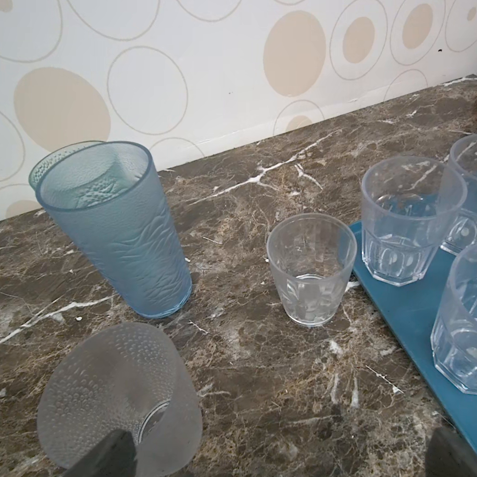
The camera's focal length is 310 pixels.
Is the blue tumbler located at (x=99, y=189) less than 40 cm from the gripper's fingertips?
yes
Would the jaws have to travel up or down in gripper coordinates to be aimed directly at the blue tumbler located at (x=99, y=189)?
up
